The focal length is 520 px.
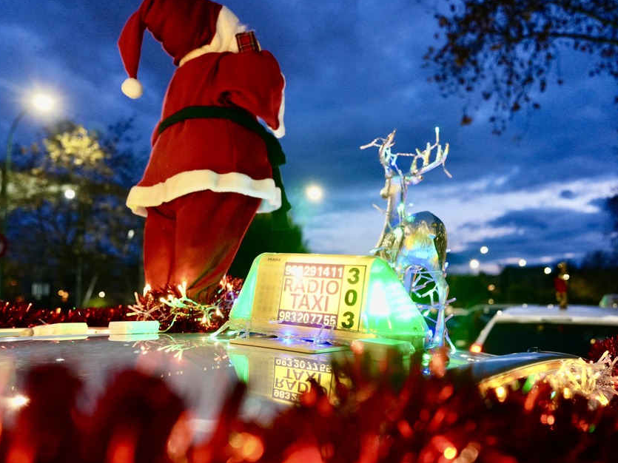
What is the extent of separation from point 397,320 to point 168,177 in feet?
5.61

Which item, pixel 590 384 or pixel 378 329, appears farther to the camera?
pixel 378 329

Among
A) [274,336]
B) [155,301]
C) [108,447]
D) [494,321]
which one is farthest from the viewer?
[494,321]

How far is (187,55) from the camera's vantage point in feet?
10.6

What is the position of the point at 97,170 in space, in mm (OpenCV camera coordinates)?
(-8255, -2364, 20766)

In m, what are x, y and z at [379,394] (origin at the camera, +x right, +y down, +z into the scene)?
(0.11, 0.26, 0.82)

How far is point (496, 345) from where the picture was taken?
570 centimetres

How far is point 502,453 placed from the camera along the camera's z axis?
773 millimetres

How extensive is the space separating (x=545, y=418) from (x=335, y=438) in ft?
1.36

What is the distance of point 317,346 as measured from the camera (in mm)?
1728

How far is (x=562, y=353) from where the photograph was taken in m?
1.47

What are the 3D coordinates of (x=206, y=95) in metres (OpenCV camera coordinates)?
(-0.58, -0.77, 3.01)

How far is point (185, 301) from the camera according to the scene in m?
2.54

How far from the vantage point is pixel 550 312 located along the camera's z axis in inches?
226

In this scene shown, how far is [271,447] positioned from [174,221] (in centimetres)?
250

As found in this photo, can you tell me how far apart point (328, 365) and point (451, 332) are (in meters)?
9.68

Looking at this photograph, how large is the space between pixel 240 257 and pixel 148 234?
10.5ft

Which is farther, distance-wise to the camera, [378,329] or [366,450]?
[378,329]

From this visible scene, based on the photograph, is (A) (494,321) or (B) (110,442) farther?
(A) (494,321)

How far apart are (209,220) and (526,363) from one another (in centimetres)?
193

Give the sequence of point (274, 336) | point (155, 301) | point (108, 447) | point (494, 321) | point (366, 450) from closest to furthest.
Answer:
1. point (108, 447)
2. point (366, 450)
3. point (274, 336)
4. point (155, 301)
5. point (494, 321)

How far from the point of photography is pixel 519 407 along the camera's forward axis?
0.86 metres

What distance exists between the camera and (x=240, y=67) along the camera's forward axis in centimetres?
298
